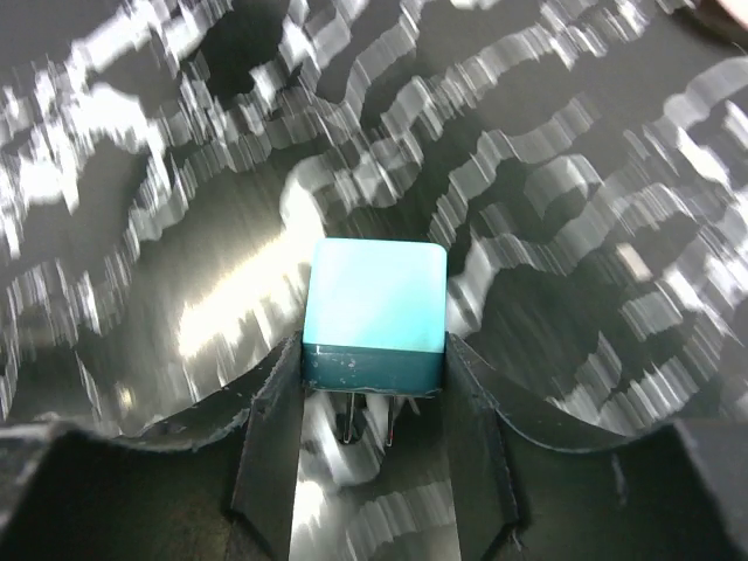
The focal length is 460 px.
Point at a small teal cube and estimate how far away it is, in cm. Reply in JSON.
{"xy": [375, 326], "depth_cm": 12.7}
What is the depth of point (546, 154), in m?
0.170
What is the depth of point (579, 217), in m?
0.169
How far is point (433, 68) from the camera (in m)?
0.171
